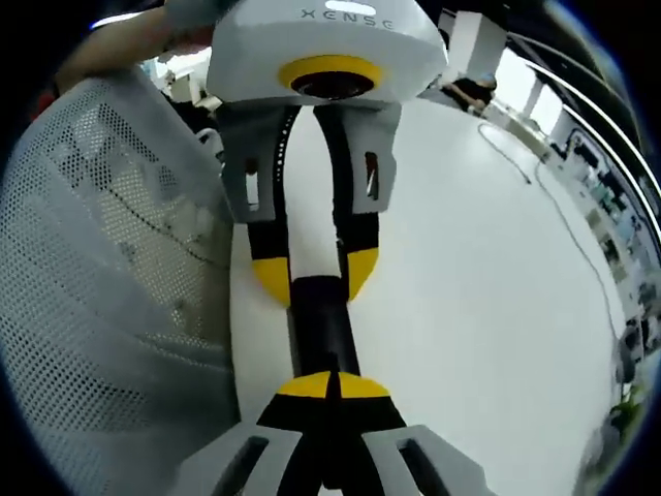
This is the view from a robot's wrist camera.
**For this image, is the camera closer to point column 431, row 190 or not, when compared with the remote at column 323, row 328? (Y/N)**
N

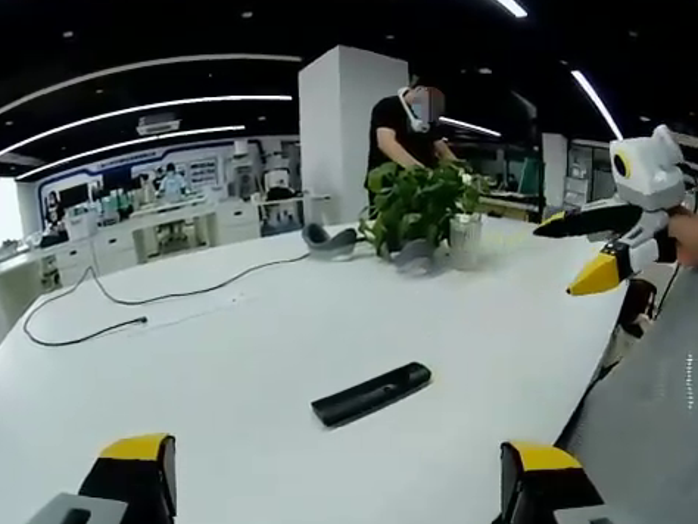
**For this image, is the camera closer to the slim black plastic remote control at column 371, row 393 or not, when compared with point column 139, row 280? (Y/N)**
Y

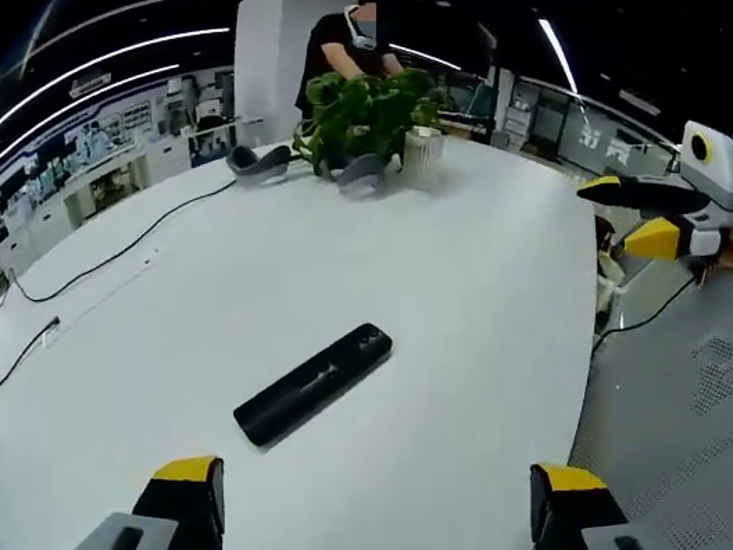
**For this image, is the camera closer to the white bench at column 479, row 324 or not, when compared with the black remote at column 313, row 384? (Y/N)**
N

